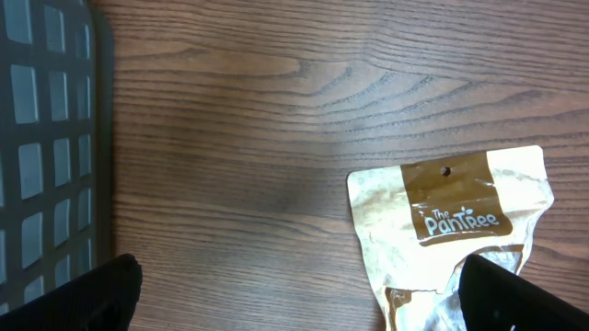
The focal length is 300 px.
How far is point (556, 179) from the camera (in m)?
0.242
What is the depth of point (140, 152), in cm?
24.3
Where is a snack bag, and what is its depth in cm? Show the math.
Position in the image: (446, 208)
Edges: (363, 258), (532, 231)
Span in the image = sqrt((532 - 363)**2 + (258 - 231)**2) = 171 px
Physical span ~ 13.4 cm
Depth = focal length * physical span / span in the image = 300 * 13.4 / 171 = 23.5 cm
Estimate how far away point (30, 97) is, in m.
0.141
